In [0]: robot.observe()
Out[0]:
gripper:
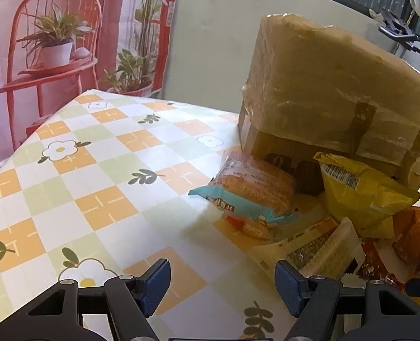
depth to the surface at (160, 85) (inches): 56.0
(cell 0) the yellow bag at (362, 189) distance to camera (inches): 9.7
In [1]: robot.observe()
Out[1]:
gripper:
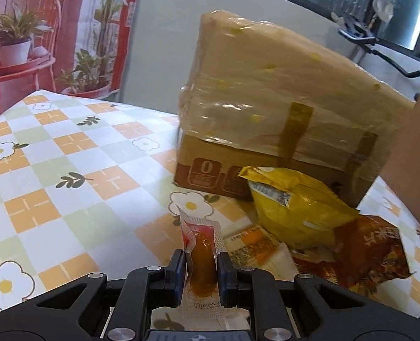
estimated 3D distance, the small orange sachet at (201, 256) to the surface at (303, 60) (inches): 8.6
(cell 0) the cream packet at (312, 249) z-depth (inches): 9.1
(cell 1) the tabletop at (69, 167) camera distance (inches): 12.2
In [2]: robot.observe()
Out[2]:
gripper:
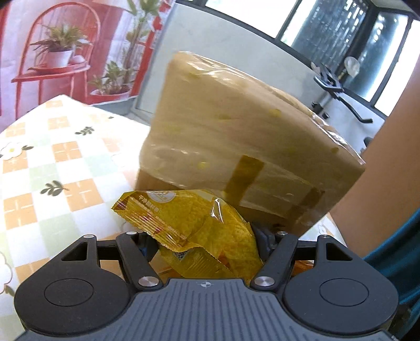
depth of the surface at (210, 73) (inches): 6.2
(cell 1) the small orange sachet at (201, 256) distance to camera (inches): 5.2
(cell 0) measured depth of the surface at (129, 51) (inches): 43.4
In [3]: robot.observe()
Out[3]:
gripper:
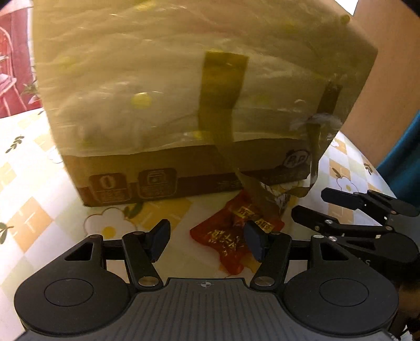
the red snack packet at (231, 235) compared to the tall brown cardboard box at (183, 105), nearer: tall brown cardboard box
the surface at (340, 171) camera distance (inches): 12.2
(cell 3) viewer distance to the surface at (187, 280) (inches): 2.4
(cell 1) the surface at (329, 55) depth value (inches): 9.5
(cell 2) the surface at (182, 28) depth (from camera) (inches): 45.1
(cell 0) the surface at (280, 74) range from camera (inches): 10.5
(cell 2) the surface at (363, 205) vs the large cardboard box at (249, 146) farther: surface at (363, 205)
